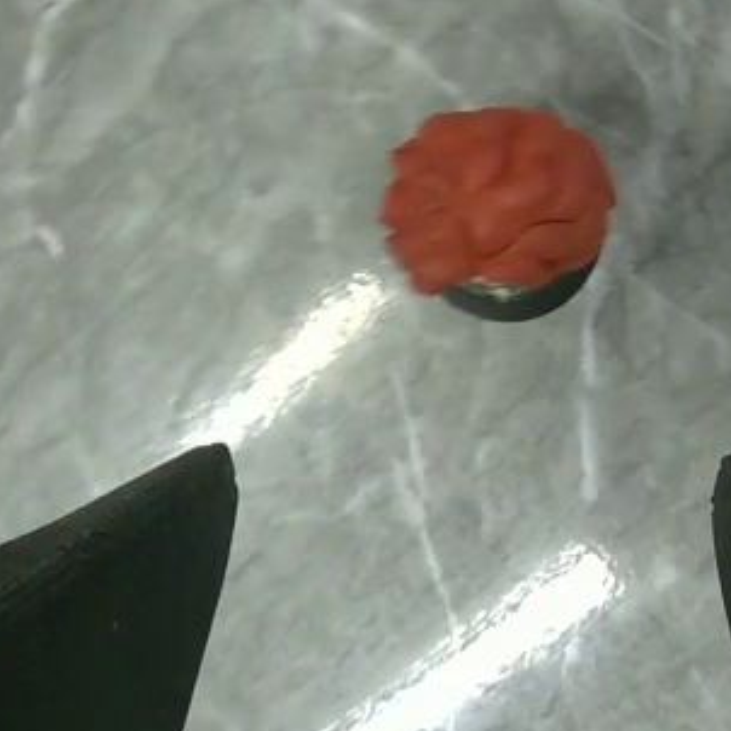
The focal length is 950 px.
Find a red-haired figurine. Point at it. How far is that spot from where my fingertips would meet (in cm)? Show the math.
Where the fingertips would meet: at (466, 475), depth ≈ 14.9 cm
Red-haired figurine: at (499, 197), depth ≈ 17.3 cm
Forward = object depth − fingertip depth = 17.3 − 14.9 = 2.4 cm
Right of the fingertips ≈ 0.5 cm
Down from the fingertips ≈ -4.7 cm
Distance = √(forward² + right² + down²) = √(2.4² + 0.5² + (-4.7)²) = 5.3 cm
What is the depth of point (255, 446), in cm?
24.8
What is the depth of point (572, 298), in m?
0.228
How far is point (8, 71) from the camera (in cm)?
24.3
